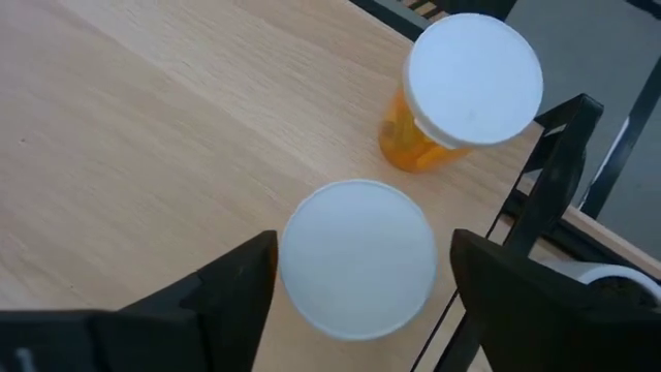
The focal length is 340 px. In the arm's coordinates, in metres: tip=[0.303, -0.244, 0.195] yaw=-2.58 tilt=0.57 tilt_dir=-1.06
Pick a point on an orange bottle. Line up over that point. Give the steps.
Orange bottle: at (355, 257)
Where the gripper would land: (365, 244)
Gap right in the picture ≈ -0.005 m
Gap up in the picture ≈ -0.004 m
Picture right, in the arm's axes = (cos(yaw), sin(yaw)) = (cos(-2.58), sin(-2.58)) = (-0.846, -0.533)
Picture up, in the arm's axes = (-sin(yaw), cos(yaw)) = (0.533, -0.846)
Move = gap right * picture right + gap up * picture up = -0.005 * (-0.846, -0.533) + (-0.004) * (0.533, -0.846) = (0.002, 0.006) m
Goal = tip + move = (0.303, -0.244) + (0.002, 0.006) = (0.305, -0.238) m
Distance to move = sqrt(0.002^2 + 0.006^2) = 0.006 m
Already lined up (within 0.02 m)? 0.006 < 0.02, so yes
